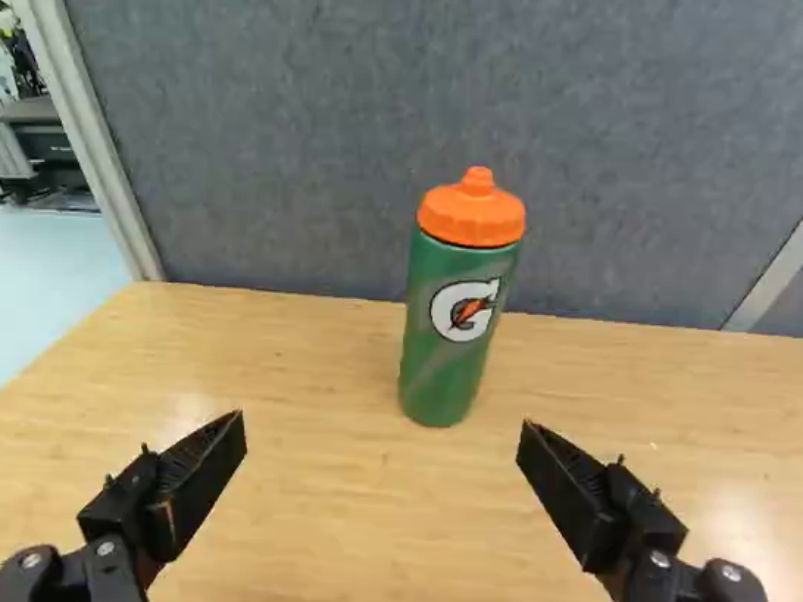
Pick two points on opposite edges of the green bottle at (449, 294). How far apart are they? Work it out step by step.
True size ≈ 6.9 cm
Edge pixels: (408, 284), (502, 308)
Apparent size = √((502 - 408)² + (308 - 284)²) = 97 px
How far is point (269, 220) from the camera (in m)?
0.461
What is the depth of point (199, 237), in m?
0.487
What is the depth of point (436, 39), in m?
0.327
